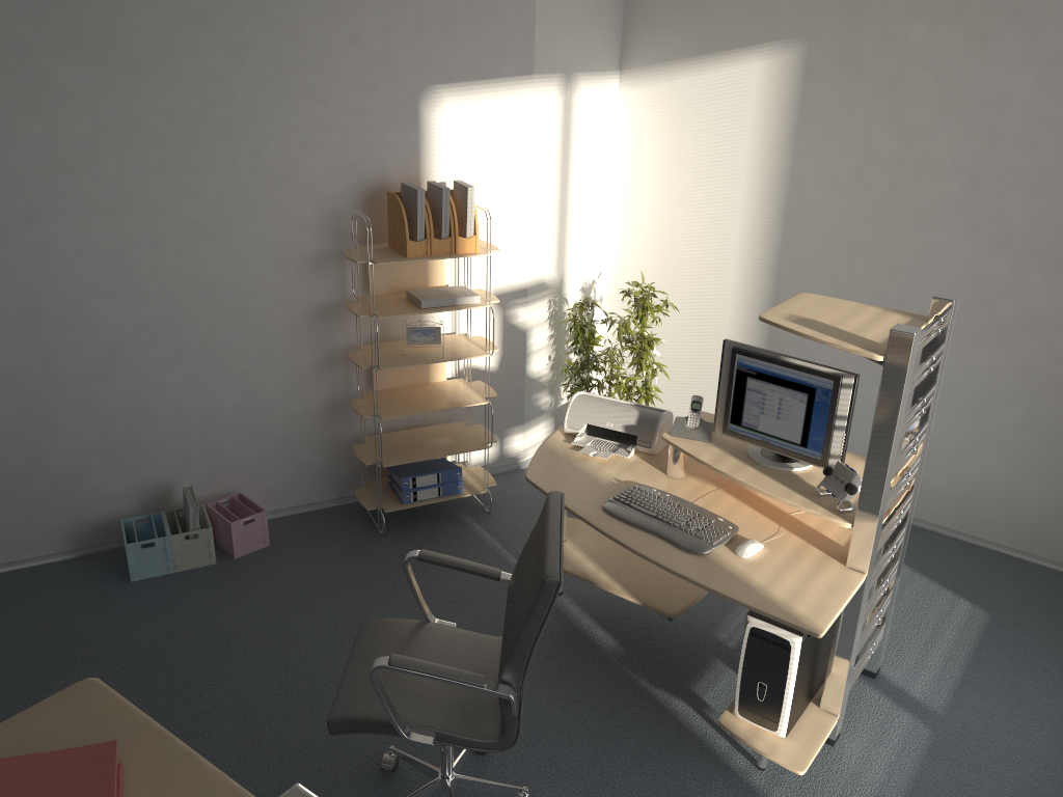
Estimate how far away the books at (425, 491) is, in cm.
474.0
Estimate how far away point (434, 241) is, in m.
4.219
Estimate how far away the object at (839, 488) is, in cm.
312.1
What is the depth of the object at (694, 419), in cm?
362.0
